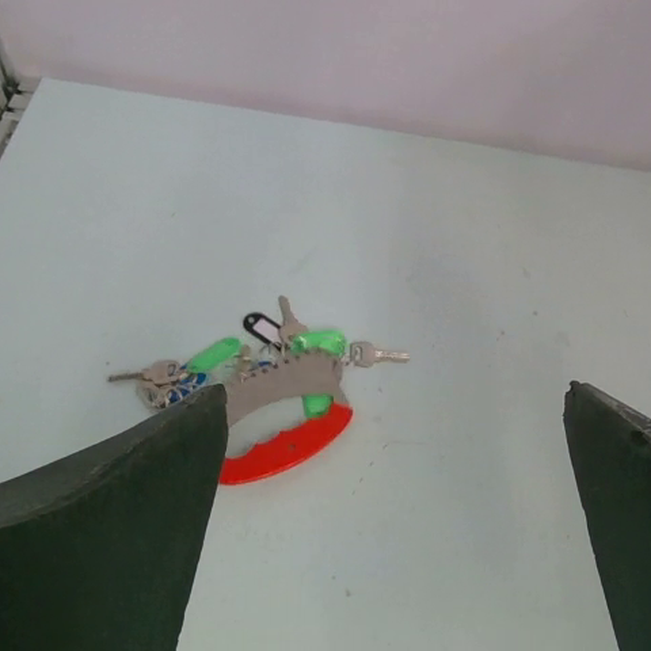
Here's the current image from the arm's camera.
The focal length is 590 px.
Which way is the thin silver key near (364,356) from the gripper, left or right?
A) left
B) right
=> A
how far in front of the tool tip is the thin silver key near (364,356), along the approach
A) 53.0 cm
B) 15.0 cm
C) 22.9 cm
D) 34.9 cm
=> C
